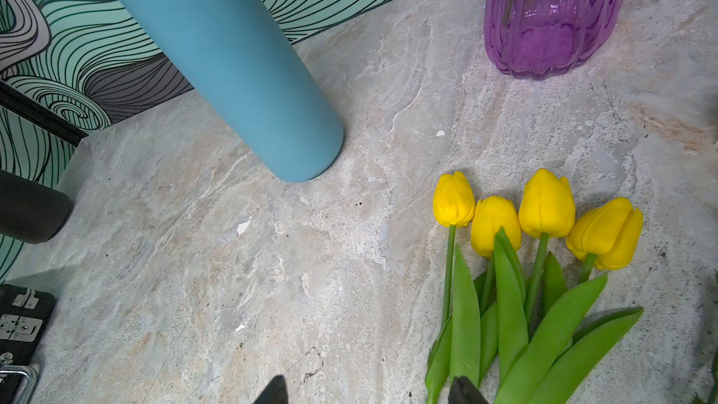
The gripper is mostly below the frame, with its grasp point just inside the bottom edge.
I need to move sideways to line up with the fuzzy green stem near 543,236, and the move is 12.5 centimetres to the right.
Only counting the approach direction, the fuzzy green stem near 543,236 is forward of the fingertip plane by 11.9 centimetres.
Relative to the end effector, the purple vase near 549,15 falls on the right.
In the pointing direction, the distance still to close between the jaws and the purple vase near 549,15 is 21.8 centimetres.
